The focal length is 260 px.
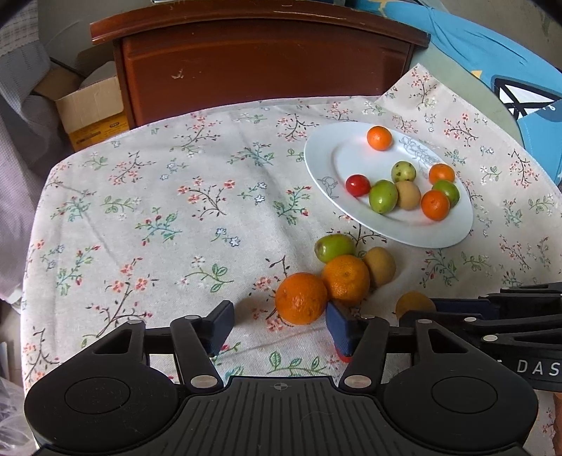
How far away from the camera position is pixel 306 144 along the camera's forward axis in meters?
0.267

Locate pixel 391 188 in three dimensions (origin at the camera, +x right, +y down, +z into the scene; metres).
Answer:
(0.098, -0.048, 0.218)

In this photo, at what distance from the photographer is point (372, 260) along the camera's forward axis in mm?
177

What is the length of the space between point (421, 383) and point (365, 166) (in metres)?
0.260

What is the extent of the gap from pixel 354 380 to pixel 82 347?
0.595 feet

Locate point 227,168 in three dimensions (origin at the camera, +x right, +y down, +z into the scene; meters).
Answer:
(-0.055, -0.074, 0.254)

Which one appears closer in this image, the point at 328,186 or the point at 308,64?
the point at 328,186

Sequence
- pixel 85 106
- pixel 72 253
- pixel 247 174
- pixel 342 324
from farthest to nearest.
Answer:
pixel 85 106, pixel 247 174, pixel 72 253, pixel 342 324

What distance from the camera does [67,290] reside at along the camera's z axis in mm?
159

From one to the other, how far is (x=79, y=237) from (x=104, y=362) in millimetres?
192

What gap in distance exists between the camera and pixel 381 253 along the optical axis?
18.0cm

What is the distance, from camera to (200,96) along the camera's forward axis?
11.46 inches

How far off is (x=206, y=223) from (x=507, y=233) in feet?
1.172

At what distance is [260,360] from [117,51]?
1.135 ft

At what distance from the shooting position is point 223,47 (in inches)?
9.70

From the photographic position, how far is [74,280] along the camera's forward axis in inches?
6.50

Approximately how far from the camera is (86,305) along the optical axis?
0.510 ft

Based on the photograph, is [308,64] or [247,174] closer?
[247,174]

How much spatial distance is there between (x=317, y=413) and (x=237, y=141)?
0.956ft

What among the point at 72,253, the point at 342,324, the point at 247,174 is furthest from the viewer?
the point at 247,174

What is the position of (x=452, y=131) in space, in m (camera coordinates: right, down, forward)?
(0.269, -0.177, 0.324)

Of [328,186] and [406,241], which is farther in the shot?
[328,186]

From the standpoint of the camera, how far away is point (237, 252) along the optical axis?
0.199 metres
